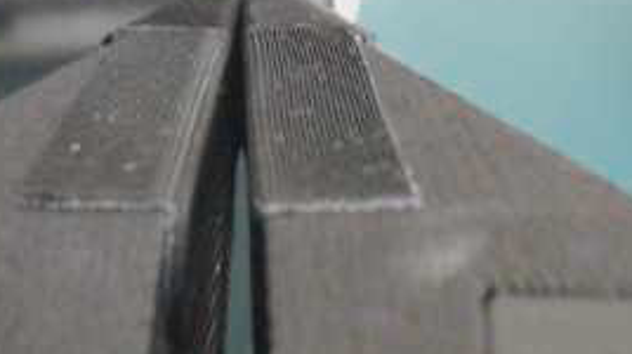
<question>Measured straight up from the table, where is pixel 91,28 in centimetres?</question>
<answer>Its height is 18.3 cm.</answer>
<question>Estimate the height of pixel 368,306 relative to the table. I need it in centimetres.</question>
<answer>Its height is 34.5 cm.</answer>
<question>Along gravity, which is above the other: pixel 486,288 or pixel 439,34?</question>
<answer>It's pixel 486,288.</answer>
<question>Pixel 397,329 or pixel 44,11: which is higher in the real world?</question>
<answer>It's pixel 397,329.</answer>
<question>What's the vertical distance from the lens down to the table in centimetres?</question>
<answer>The camera is at 40.7 cm.</answer>
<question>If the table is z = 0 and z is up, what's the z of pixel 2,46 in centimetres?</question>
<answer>Its height is 18.1 cm.</answer>
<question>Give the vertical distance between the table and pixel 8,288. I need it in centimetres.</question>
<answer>It's 34.3 cm up.</answer>
